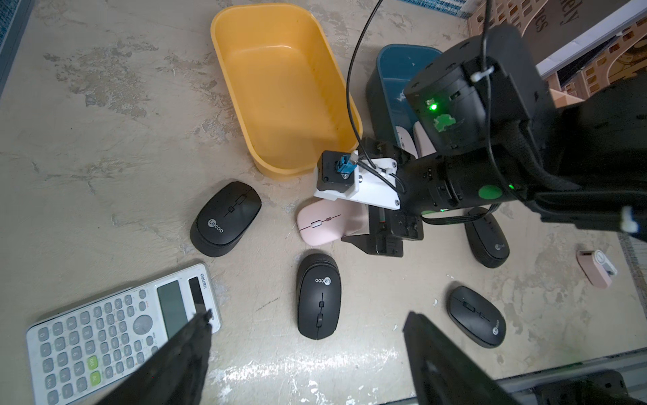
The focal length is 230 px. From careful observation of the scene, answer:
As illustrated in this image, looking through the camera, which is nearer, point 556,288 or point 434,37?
point 556,288

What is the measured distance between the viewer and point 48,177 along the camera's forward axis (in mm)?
265

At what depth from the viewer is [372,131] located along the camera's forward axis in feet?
1.311

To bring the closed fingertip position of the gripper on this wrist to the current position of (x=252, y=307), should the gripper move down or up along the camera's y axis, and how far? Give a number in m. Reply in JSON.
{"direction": "down", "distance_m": 0.080}

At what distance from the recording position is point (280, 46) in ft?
1.277

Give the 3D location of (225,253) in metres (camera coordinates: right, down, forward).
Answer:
(-0.112, 0.066, 0.287)

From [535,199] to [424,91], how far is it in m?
0.102

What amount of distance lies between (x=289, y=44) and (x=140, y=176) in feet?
0.990

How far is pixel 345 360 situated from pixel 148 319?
0.791 ft

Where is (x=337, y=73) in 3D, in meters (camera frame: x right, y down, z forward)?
(0.033, -0.170, 0.334)

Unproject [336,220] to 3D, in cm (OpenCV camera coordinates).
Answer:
(3.0, 3.1, 31.7)

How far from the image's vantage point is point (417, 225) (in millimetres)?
237

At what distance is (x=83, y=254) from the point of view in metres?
0.257

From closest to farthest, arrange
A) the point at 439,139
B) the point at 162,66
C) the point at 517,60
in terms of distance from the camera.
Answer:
the point at 517,60, the point at 439,139, the point at 162,66

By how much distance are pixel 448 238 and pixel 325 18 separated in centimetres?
44.1

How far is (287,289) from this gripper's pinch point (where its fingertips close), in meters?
0.220

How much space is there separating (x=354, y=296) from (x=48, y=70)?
0.495 m

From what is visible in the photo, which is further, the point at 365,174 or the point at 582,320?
the point at 582,320

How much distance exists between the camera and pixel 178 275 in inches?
10.45

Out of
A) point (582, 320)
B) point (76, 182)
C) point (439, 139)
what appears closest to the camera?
point (439, 139)

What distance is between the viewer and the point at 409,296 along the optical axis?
34.3 cm

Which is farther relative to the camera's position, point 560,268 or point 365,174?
point 560,268

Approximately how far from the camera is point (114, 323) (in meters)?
0.238

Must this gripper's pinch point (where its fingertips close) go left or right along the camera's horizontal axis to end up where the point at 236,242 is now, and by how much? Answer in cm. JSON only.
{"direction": "left", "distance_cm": 9.9}

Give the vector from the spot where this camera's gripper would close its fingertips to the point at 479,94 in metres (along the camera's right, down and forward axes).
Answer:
(0.104, -0.111, 0.048)

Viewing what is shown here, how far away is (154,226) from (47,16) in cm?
31.6

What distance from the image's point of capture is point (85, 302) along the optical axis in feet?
0.812
